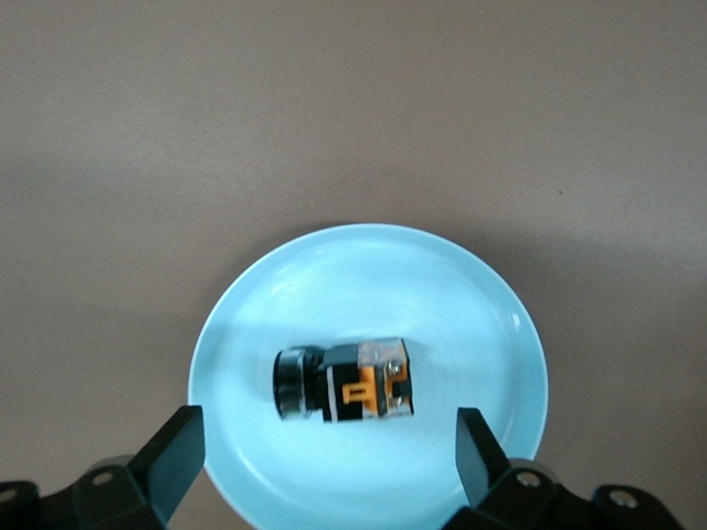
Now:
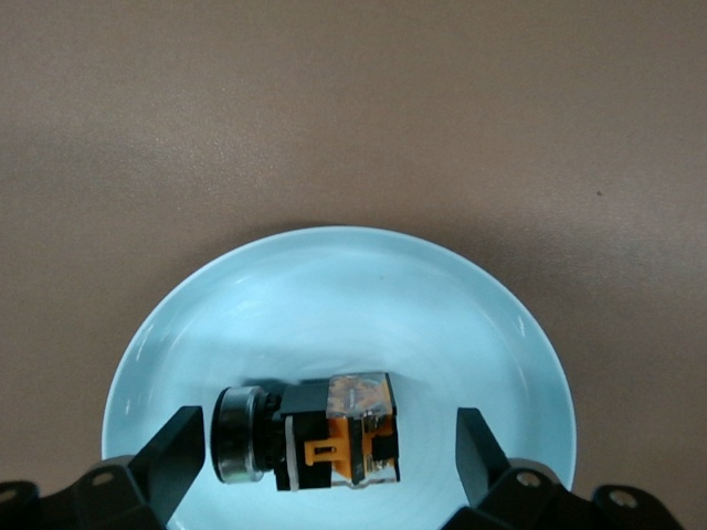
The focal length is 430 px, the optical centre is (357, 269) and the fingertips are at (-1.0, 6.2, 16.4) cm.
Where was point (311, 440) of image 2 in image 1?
[347, 384]
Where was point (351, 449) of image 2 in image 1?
[377, 391]
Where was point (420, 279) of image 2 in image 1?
[424, 263]
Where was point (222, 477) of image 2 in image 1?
[283, 415]
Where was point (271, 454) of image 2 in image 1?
[318, 396]
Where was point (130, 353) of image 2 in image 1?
[206, 330]
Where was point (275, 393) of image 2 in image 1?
[317, 354]
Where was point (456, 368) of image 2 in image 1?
[456, 333]
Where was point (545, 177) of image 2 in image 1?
[518, 180]
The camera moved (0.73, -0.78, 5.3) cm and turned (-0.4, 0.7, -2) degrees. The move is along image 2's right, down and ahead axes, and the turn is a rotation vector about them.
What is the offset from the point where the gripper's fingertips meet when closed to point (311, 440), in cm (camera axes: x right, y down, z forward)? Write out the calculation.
Same point in image 1: (347, 384)
Lens distortion: small
Corrected for the turn = (347, 384) rotated by (0.4, -0.7, 2) degrees = (338, 380)
Shift in y = 380 - 440 = -60 px
Pixels from centre = 380 - 269 = 111 px
Depth = (focal length × move down - pixels from centre × move ahead) / shift = (430 × (-0.78) - 111 × 5.3) / (-60) = (-335.4 - 588.3) / (-60) = -923.7 / (-60) = 15.4 cm
Right of the camera = (x - centre x) × depth / focal length = (311 - 357) × 15.4 / 430 = -1.6 cm
Down from the camera = (y - centre y) × depth / focal length = (440 - 269) × 15.4 / 430 = 6.1 cm
Offset = (right, down, depth) - fingertips = (-1.6, 6.1, 15.4) - (-1.0, 6.2, 16.4) = (-0.6, -0.1, -1.0) cm
Between the fingers? yes
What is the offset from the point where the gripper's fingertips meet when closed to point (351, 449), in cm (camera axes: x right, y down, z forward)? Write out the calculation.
Same point in image 1: (377, 391)
Lens distortion: small
Corrected for the turn = (377, 391) rotated by (0.4, -0.7, 2) degrees = (367, 388)
Shift in y = 388 - 449 = -61 px
Pixels from centre = 388 - 269 = 119 px
Depth = (focal length × move down - pixels from centre × move ahead) / shift = (430 × (-0.78) - 119 × 5.3) / (-61) = (-335.4 - 630.7) / (-61) = -966.1 / (-61) = 15.8 cm
Right of the camera = (x - centre x) × depth / focal length = (351 - 357) × 15.8 / 430 = -0.2 cm
Down from the camera = (y - centre y) × depth / focal length = (449 - 269) × 15.8 / 430 = 6.6 cm
Offset = (right, down, depth) - fingertips = (-0.2, 6.6, 15.8) - (-1.0, 6.2, 16.4) = (0.8, 0.4, -0.6) cm
Between the fingers? yes
